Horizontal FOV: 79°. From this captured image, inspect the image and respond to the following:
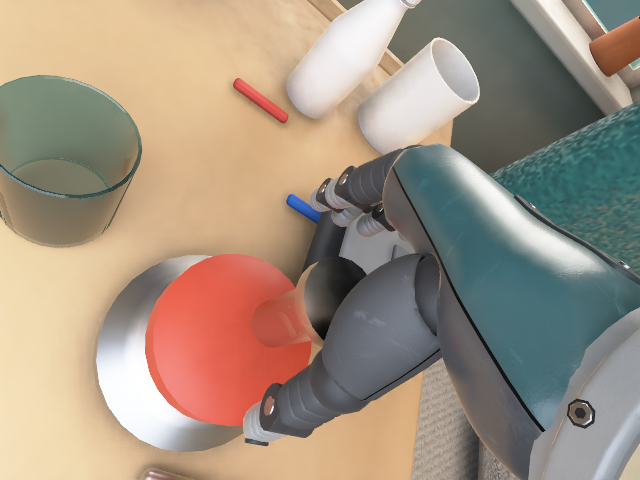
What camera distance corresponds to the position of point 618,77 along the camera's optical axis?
1037mm

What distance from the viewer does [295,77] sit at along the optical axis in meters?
0.381

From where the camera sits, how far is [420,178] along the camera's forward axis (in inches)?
4.62

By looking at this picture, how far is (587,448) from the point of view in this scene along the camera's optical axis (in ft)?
0.182

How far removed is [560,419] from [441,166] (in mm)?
75

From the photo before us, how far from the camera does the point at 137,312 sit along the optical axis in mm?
228

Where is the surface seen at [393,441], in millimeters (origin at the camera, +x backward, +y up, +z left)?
(-336, -176, -64)

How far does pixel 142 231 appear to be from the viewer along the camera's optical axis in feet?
0.892

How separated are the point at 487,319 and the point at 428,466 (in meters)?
0.682

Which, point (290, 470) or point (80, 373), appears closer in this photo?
point (80, 373)

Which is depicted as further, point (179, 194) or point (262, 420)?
point (179, 194)

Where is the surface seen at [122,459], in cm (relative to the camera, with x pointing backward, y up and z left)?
(-22.4, -12.8, 11.5)

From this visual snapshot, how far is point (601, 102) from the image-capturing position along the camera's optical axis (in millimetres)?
948

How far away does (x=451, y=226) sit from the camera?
0.318ft

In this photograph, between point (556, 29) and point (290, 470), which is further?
point (556, 29)

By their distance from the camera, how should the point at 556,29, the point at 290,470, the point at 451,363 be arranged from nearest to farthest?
the point at 451,363 → the point at 290,470 → the point at 556,29

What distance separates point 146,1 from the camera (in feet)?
1.101

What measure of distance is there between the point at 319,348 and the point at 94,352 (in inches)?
6.51

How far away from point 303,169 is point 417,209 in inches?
10.89

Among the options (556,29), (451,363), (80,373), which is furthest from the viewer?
(556,29)

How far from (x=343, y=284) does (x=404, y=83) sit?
31.8 centimetres

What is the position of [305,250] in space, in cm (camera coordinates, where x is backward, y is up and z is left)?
(-34.8, -0.9, 1.3)

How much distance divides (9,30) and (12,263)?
6.51 inches
